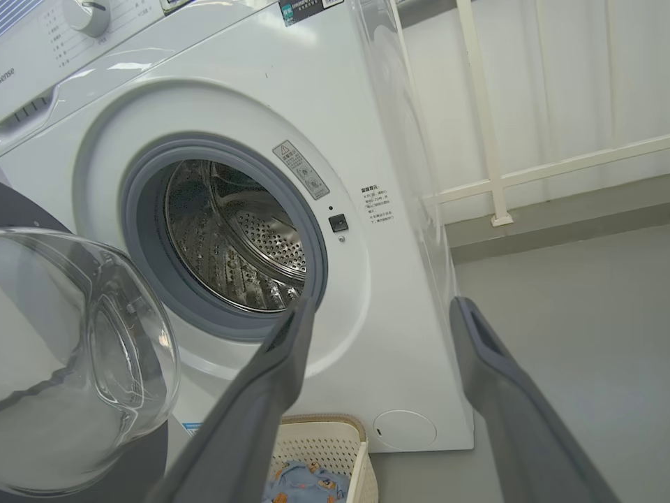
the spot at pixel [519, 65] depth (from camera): 97 centimeters
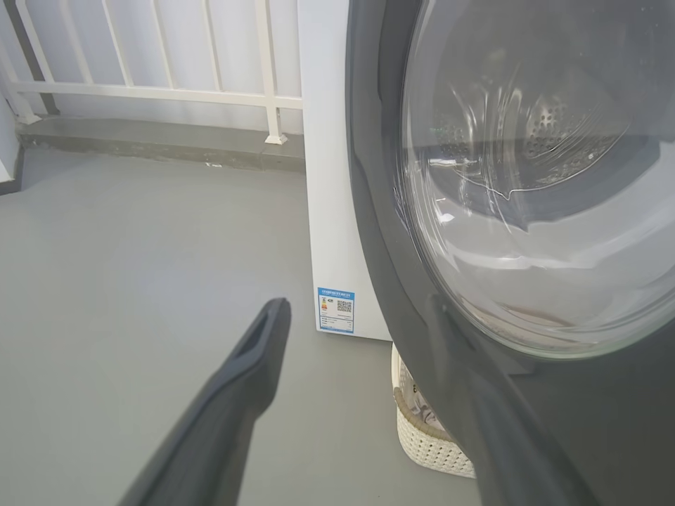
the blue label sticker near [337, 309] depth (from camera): 62 centimeters
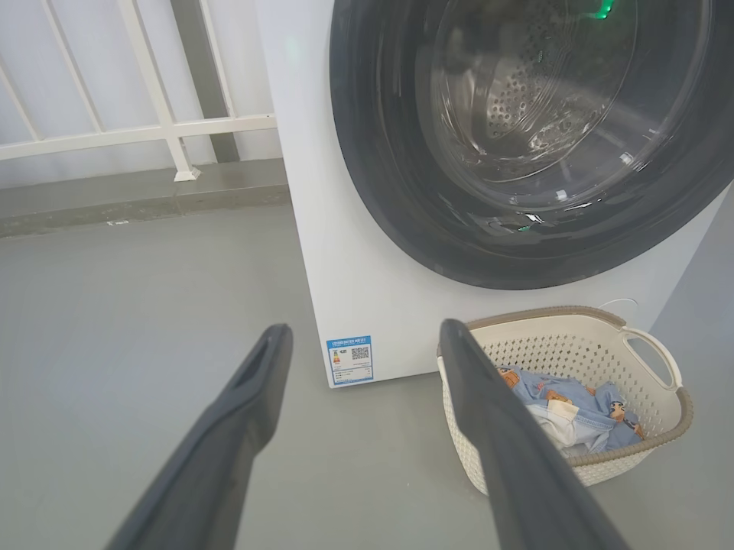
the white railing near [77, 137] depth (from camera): 103 centimeters
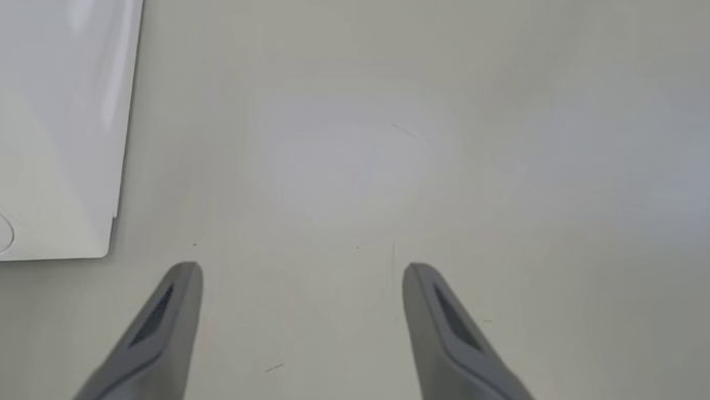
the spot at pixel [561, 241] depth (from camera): 48 centimeters
